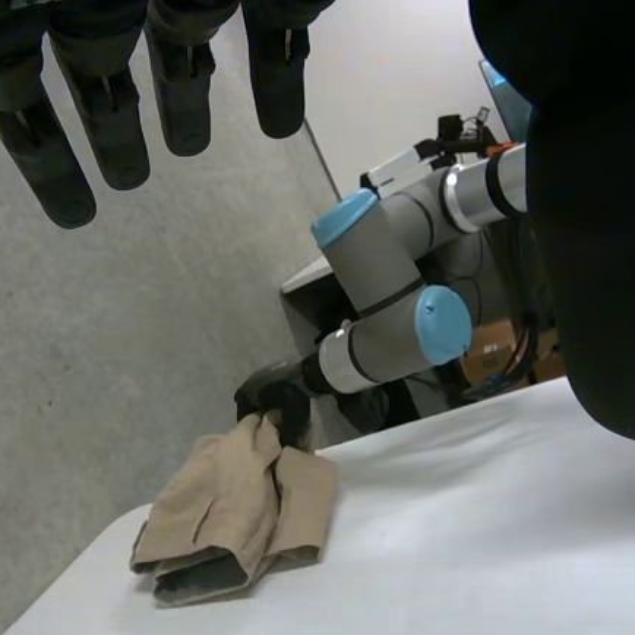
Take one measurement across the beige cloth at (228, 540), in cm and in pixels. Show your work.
Actual size ≈ 18.2 cm
Edge pixels: (185, 604), (292, 450)
Apparent size = √((292 - 185)² + (604 - 450)²) = 188 px
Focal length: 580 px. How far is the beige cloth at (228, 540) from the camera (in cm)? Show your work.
Depth = focal length × actual size / apparent size = 580 × 18.2 / 188 = 56.1 cm
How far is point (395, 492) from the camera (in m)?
0.57
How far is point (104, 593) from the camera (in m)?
0.67
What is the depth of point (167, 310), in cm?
123.1
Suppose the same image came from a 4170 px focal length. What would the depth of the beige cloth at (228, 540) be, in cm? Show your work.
Depth = focal length × actual size / apparent size = 4170 × 18.2 / 188 = 403.7 cm
